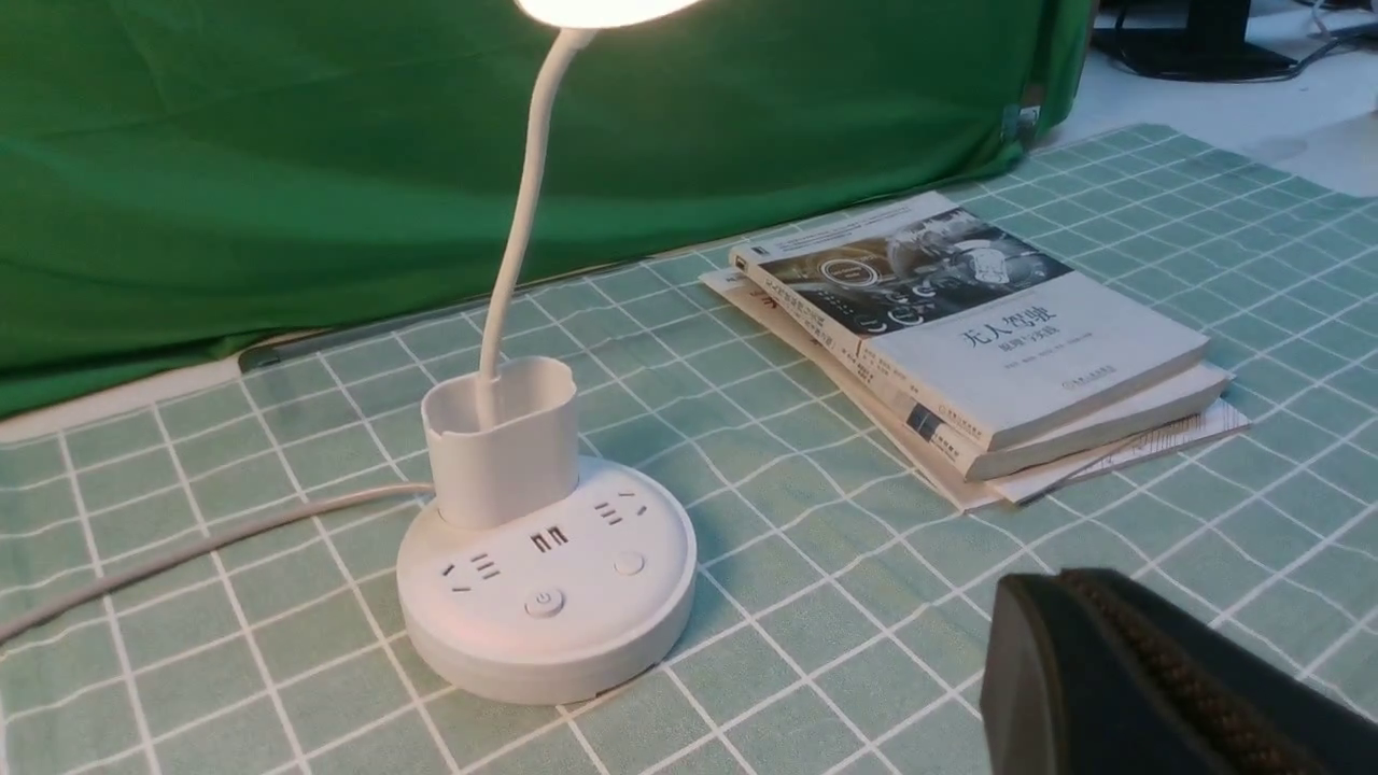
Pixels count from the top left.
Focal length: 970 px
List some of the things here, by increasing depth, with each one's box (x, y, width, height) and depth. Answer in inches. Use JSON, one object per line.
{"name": "white desk lamp", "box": [396, 0, 303, 705], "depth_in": 16.4}
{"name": "green cloth", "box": [0, 0, 1089, 417], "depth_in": 21.5}
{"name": "book", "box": [729, 193, 480, 258], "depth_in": 23.6}
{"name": "black monitor stand", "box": [1093, 0, 203, 82], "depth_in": 45.5}

